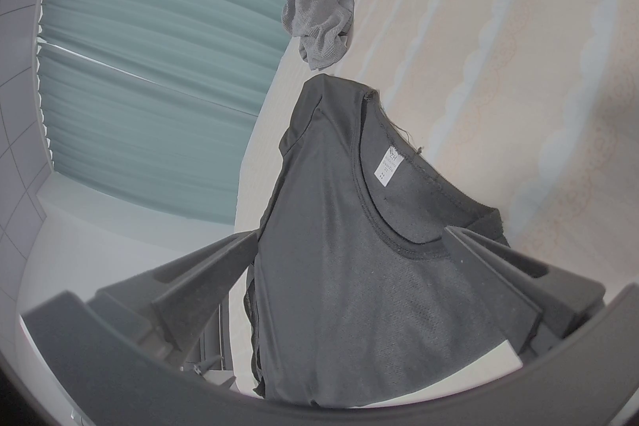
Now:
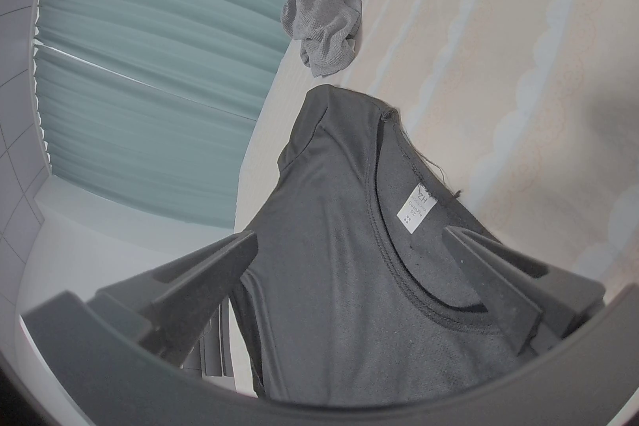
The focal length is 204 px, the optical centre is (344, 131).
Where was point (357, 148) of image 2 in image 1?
[345, 125]
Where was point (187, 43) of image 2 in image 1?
[190, 41]
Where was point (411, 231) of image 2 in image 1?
[385, 184]
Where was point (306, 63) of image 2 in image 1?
[304, 58]
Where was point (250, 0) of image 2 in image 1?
[251, 0]
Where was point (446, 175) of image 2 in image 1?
[411, 137]
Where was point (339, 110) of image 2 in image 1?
[332, 95]
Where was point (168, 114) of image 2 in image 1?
[171, 111]
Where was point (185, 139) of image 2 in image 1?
[188, 135]
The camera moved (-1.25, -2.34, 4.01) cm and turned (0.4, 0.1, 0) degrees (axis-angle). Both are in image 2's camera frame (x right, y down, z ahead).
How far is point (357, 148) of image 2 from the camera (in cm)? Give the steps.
Same point in image 1: (345, 125)
Lens distortion: small
With the camera's turn undone = (345, 125) rotated by (-0.4, -0.1, 0) degrees = (345, 126)
Disparity in y = 126 - 148 = -22 px
Pixels from centre = 126 - 131 = -5 px
Depth = (focal length * move down - pixels from centre * move ahead) / disparity = (204 * (-2.34) - (-5) * 4.01) / (-22) = (-477.36 - (-20.05)) / (-22) = -457.31 / (-22) = 20.8 cm
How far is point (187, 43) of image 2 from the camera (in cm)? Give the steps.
Same point in image 1: (190, 41)
Lens distortion: too large to triangulate
Depth by eye ~ 116.8 cm
